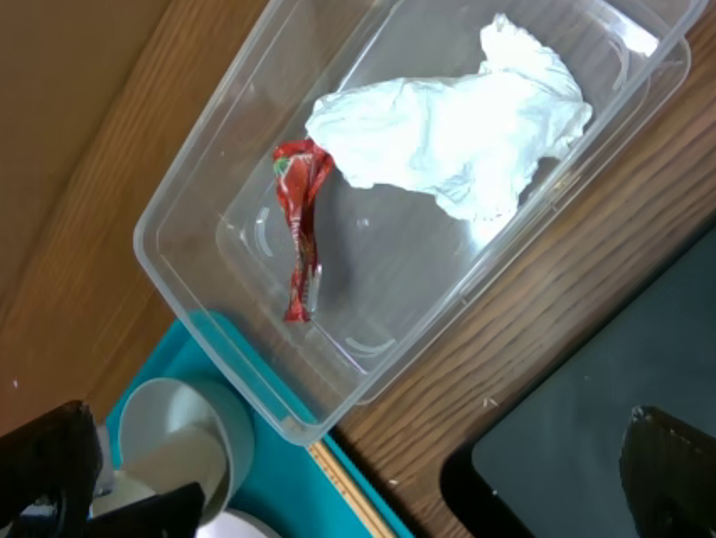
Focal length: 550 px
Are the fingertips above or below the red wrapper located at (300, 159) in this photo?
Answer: below
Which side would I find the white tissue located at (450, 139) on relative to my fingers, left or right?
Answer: right
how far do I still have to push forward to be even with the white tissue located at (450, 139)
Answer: roughly 25.8 centimetres
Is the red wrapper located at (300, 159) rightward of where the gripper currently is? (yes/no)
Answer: no
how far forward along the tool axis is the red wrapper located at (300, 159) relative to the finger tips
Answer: roughly 31.2 centimetres
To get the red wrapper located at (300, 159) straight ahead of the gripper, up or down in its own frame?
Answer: down
